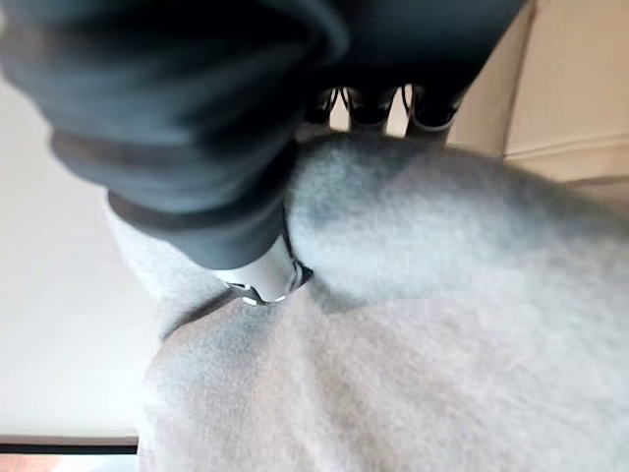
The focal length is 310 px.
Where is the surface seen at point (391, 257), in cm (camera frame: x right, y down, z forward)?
(2.7, 0.2, 9.1)

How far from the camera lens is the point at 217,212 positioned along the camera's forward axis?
6.6 cm

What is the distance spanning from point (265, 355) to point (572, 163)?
38.6 cm

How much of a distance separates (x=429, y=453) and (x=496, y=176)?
7.5 centimetres

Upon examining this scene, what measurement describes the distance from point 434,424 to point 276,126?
0.290 ft

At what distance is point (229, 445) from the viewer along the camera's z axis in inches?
4.17

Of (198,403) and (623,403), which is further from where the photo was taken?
(198,403)

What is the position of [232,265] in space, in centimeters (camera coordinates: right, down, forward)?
(-1.9, 0.4, 8.8)

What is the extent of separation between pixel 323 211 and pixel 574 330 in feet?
0.220

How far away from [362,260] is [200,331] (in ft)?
0.218

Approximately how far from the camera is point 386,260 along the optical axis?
9.2 cm

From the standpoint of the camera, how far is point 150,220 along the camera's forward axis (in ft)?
0.215

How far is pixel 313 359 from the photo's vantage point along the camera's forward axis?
0.107 meters

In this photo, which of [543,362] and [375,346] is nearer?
[543,362]

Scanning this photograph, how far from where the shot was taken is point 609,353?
0.067m

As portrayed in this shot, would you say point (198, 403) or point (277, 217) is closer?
point (277, 217)

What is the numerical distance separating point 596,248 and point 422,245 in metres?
0.037

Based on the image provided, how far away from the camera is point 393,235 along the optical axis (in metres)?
0.088

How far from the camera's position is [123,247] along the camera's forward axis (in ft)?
0.345

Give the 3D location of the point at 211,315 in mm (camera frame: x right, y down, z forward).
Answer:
(-34, 25, 119)

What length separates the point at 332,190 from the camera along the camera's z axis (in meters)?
0.090
